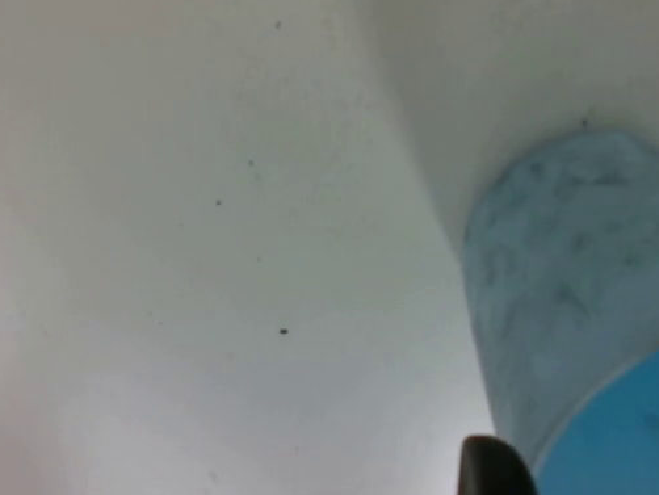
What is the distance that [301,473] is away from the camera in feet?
0.786

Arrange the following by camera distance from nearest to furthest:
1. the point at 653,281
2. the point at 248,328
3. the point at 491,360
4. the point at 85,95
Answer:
the point at 653,281
the point at 491,360
the point at 85,95
the point at 248,328

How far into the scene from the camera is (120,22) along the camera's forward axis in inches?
6.44

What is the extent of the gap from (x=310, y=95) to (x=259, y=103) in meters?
0.011

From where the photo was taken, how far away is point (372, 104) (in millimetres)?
179

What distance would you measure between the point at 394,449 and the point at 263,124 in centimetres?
11.2

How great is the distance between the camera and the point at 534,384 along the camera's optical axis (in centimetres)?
12.8

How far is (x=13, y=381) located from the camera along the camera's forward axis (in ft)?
0.687

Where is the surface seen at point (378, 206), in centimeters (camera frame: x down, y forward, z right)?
(-1.0, 19.4, 1.2)

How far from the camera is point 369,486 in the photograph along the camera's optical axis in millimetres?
246

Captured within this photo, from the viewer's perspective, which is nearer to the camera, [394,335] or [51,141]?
[51,141]

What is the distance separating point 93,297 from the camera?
0.198m

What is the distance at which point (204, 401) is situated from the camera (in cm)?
22.0

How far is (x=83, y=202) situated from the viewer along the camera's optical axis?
0.184 m

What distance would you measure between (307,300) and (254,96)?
57 mm

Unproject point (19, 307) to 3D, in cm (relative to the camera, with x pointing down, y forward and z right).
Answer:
(1.5, 19.7, -7.8)

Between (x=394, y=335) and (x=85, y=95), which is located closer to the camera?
(x=85, y=95)

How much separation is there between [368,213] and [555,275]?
6.2 cm

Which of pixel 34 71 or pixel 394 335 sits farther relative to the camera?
pixel 394 335

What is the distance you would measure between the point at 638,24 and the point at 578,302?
0.252ft

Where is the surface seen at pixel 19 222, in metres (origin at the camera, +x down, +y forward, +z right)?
(-0.006, 0.185, -0.073)

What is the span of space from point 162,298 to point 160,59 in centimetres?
6.2

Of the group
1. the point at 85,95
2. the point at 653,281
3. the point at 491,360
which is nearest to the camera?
the point at 653,281
